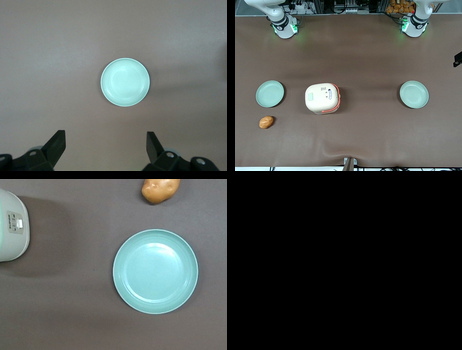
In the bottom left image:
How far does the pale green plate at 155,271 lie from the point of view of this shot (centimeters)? approx. 61.4 centimeters
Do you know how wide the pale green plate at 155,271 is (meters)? approx. 0.200 meters
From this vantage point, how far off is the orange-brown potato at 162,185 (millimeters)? approx. 545 millimeters
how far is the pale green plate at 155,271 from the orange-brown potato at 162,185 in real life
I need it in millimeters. approx. 194 millimeters
